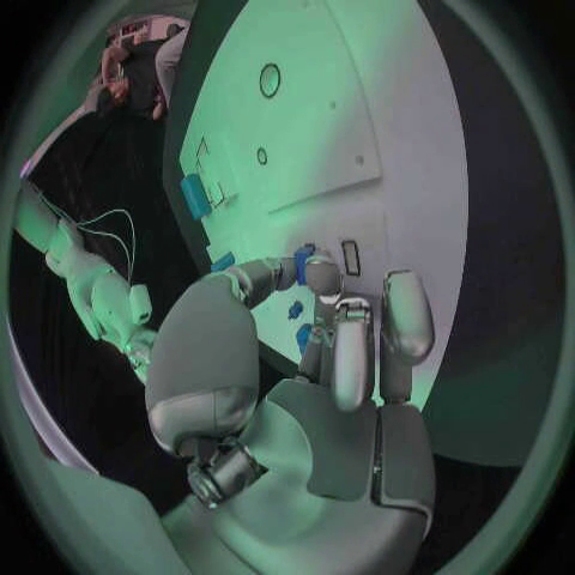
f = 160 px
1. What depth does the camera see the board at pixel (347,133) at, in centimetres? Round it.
8cm
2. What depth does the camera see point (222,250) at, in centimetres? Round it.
28cm
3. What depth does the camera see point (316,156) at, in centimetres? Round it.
9cm
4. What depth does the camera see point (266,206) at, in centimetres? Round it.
15cm
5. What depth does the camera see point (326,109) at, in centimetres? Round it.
7cm
